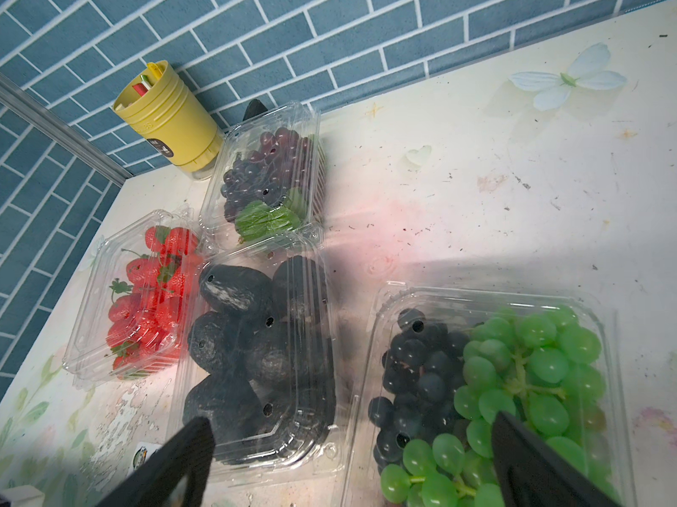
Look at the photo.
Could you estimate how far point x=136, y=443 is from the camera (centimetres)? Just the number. 35.0
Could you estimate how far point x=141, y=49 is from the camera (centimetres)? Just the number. 50.5
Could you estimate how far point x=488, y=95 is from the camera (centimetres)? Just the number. 39.0
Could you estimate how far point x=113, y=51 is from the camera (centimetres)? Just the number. 51.3
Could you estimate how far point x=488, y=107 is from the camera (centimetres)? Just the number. 38.0
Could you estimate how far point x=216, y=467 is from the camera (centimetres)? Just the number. 23.4
